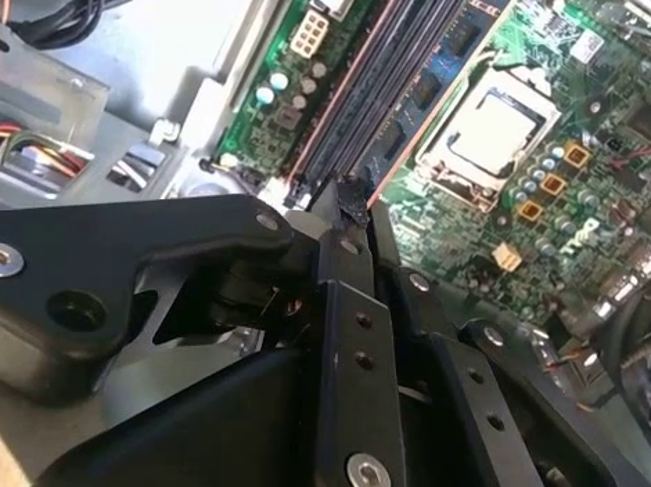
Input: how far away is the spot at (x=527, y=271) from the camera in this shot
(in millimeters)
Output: 324 mm
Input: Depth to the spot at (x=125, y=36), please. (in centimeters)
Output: 27.5 cm
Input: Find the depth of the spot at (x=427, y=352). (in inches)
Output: 3.9 in
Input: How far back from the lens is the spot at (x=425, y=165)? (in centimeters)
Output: 28.7 cm
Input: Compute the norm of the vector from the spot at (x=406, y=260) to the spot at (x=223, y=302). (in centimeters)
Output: 22.5 cm
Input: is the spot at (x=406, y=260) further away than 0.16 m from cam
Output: yes
